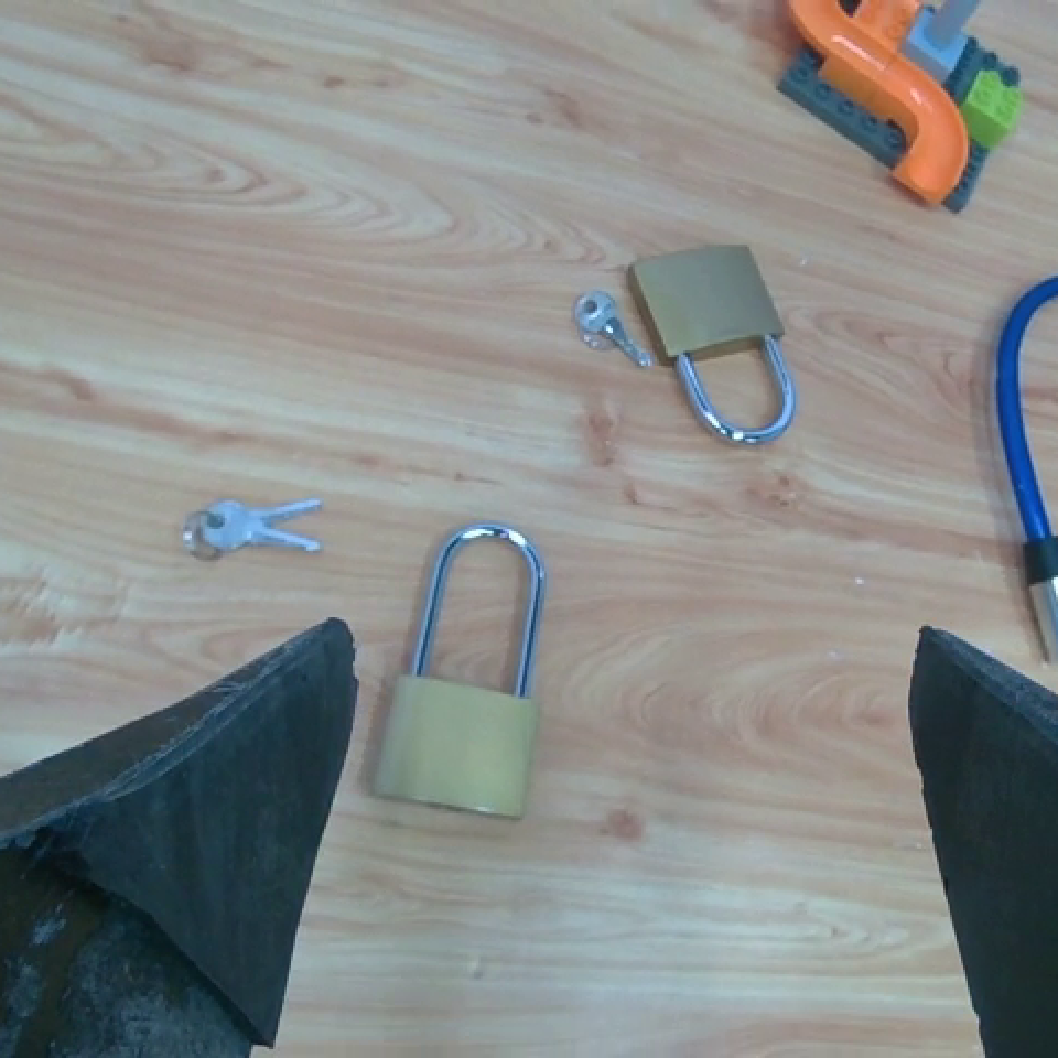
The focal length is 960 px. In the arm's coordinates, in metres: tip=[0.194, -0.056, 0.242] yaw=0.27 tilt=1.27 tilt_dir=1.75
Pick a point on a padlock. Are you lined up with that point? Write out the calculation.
Padlock: at (457, 728)
Going straight down, the gripper lands at: (449, 793)
Error right in the picture ≈ 0.001 m
Error up in the picture ≈ 0.025 m
Picture right, in the arm's axes = (cos(yaw), sin(yaw)) = (cos(0.27), sin(0.27)) = (0.964, 0.267)
Picture up, in the arm's axes = (-sin(yaw), cos(yaw)) = (-0.267, 0.964)
Move = error right × picture right + error up × picture up = 0.001 × (0.964, 0.267) + 0.025 × (-0.267, 0.964) = (-0.006, 0.024) m
Target = tip + move = (0.194, -0.056) + (-0.006, 0.024) = (0.188, -0.032) m
Distance to move = √((-0.006)² + 0.024²) = 0.025 m
Lined up (within 0.02 m)? 0.025 ≥ 0.02, so no
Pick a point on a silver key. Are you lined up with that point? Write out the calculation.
Silver key: at (594, 309)
Going straight down, the gripper lands at: (449, 793)
Error right in the picture ≈ 0.050 m
Error up in the picture ≈ 0.225 m
Picture right, in the arm's axes = (cos(yaw), sin(yaw)) = (cos(0.27), sin(0.27)) = (0.964, 0.267)
Picture up, in the arm's axes = (-sin(yaw), cos(yaw)) = (-0.267, 0.964)
Move = error right × picture right + error up × picture up = 0.050 × (0.964, 0.267) + 0.225 × (-0.267, 0.964) = (-0.012, 0.230) m
Target = tip + move = (0.194, -0.056) + (-0.012, 0.230) = (0.182, 0.174) m
Distance to move = √((-0.012)² + 0.230²) = 0.230 m
Lined up (within 0.02 m)? 0.230 ≥ 0.02, so no
